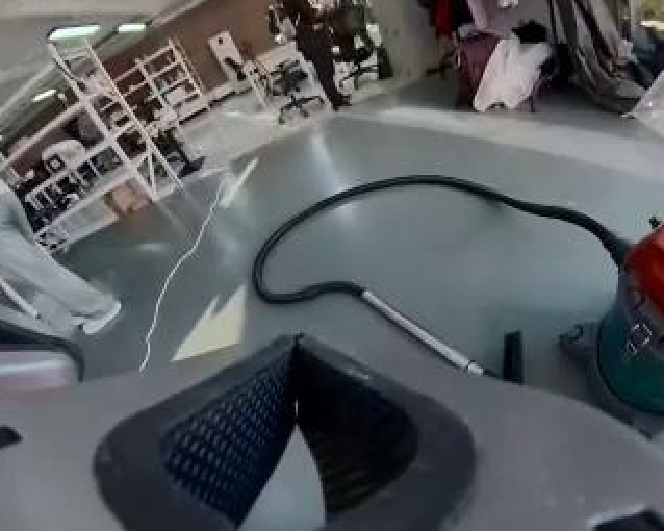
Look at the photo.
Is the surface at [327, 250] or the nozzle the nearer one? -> The nozzle.
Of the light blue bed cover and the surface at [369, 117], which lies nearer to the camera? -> This photo doesn't show any light blue bed cover.
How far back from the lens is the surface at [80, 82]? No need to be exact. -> 6ft.
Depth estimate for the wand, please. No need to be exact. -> 3ft.
